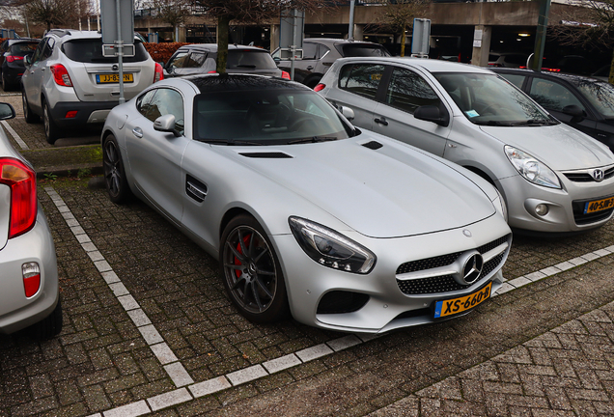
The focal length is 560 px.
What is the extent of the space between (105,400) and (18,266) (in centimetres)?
83

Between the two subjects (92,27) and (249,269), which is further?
(92,27)

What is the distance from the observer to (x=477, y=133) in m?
5.77

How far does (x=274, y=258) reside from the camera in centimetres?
347

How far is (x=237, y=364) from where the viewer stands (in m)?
3.35

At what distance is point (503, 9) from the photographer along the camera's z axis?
26453 mm

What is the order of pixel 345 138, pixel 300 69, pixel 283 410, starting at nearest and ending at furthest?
1. pixel 283 410
2. pixel 345 138
3. pixel 300 69

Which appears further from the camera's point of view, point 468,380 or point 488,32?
point 488,32

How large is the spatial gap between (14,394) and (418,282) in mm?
2324

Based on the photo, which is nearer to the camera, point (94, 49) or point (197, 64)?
point (94, 49)

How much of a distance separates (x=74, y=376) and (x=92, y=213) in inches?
116

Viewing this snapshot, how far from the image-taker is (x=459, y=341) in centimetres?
371

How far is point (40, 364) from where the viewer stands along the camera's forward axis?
3268 mm

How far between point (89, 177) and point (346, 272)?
4.94 m

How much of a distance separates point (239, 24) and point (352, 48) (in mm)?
6296

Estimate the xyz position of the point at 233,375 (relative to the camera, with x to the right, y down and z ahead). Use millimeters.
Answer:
(-425, 963, 3230)

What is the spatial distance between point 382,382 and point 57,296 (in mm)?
1881

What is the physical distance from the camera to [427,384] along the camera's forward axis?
10.6ft

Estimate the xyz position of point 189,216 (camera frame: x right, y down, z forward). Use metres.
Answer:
(-0.93, 0.06, 4.43)

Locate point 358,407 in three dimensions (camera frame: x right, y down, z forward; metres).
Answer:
(0.28, 1.07, 3.01)

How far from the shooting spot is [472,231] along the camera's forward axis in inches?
143

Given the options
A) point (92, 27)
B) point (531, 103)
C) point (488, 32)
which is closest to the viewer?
point (531, 103)

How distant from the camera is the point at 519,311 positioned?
4172 mm
